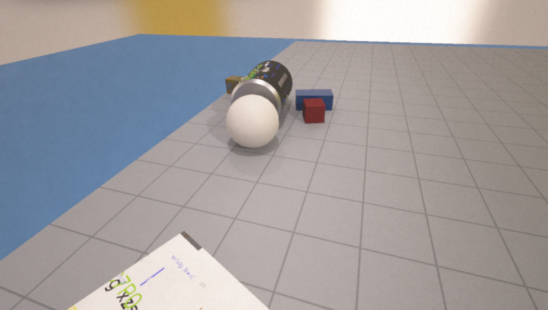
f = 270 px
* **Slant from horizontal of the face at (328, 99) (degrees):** 88°
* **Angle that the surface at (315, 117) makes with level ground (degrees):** 90°
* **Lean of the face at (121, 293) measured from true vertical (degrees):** 90°
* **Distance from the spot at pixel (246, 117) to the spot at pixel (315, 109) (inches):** 5.1 inches
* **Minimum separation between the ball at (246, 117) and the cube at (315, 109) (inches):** 2.4 inches
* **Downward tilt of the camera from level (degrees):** 33°
